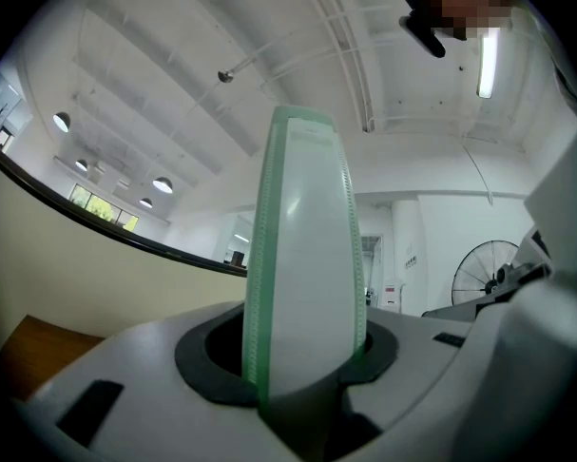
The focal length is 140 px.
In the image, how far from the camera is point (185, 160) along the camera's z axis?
334.0cm

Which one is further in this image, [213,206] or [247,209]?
[213,206]

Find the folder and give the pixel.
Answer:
(304, 270)

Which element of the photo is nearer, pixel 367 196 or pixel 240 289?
pixel 240 289

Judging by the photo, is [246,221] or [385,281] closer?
[385,281]

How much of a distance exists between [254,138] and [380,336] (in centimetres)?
357.8

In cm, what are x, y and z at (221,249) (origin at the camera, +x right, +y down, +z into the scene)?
(-155.2, 43.2, 310.9)

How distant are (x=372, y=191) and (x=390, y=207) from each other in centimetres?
222.0

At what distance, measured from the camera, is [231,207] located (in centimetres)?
284.2

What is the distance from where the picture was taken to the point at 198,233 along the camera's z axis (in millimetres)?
3515

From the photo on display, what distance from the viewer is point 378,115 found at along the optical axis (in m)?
1.557

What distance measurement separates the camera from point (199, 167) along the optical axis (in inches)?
142.48

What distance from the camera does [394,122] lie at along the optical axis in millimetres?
1611

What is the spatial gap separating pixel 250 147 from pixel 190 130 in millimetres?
1534

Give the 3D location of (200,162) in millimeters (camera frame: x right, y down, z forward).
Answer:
(-2457, -1912, 3374)

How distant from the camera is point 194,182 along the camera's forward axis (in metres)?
4.362

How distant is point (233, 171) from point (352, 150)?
286.7 cm

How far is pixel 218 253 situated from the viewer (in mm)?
3051
